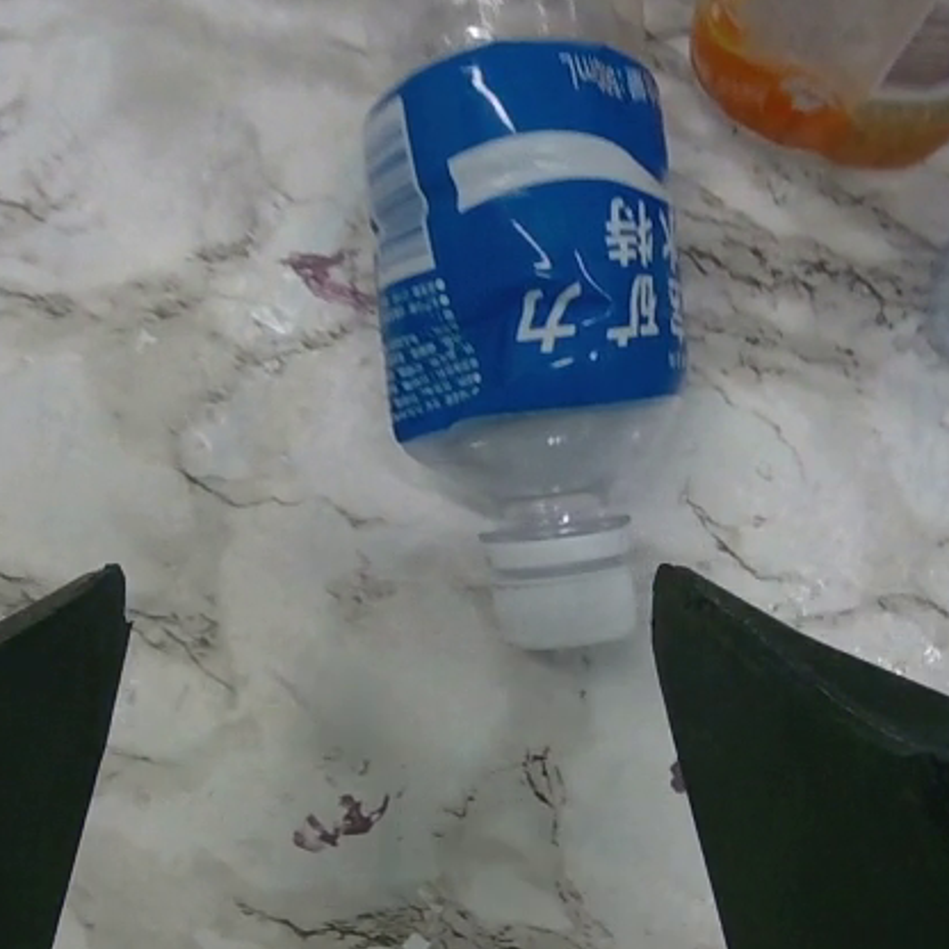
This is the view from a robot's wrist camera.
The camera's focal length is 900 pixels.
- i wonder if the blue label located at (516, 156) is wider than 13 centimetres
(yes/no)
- No
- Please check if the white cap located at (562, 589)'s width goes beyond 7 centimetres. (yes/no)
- No
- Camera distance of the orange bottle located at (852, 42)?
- The depth of the orange bottle located at (852, 42) is 16 centimetres.
